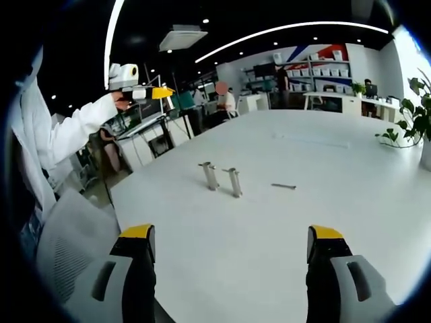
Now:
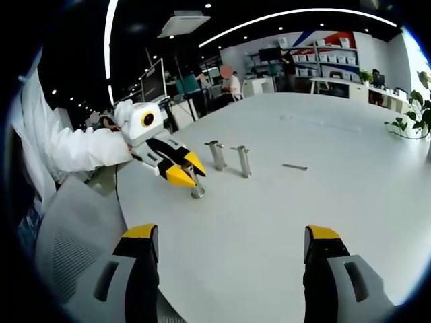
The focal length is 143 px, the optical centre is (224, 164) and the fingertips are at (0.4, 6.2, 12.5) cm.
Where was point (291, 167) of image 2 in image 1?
[280, 187]
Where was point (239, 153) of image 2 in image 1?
[230, 175]
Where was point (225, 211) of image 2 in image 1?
[217, 228]
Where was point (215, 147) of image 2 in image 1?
[208, 168]
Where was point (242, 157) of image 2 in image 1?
[233, 178]
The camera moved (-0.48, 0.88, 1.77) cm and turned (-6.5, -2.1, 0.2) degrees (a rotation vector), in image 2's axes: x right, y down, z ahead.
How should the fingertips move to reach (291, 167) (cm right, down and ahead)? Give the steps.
In image 1: (280, 187)
Lens distortion: small
Without the rotation = (280, 187) rotated by (6.5, 2.1, -0.2) degrees = (285, 171)
Disparity in x = 285 - 291 = -6 px, too small to triangulate
Depth by eye ~ 25.9 cm
Right of the camera ~ 13.2 cm
Down from the camera ~ 0.6 cm
Offset = (right, down, depth) - fingertips = (13.2, 0.6, 25.9) - (0.4, 6.2, 12.5) = (12.8, -5.6, 13.4) cm
Would the fingertips close on that exact spot? no
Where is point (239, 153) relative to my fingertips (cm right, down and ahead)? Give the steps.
In image 1: (230, 175)
Lens distortion: small
Without the rotation = (230, 175) rotated by (6.5, 2.1, -0.2) degrees = (235, 159)
Disparity in y = 159 - 153 = 6 px, too small to triangulate
Depth by eye ~ 24.3 cm
Right of the camera = (x - centre x) * depth / focal length = (239 - 224) * 24.3 / 143 = 2.5 cm
Down from the camera = (y - centre y) * depth / focal length = (153 - 164) * 24.3 / 143 = -1.9 cm
Offset = (right, down, depth) - fingertips = (2.5, -1.9, 24.3) - (0.4, 6.2, 12.5) = (2.1, -8.1, 11.8) cm
Would the fingertips close on that exact spot? no
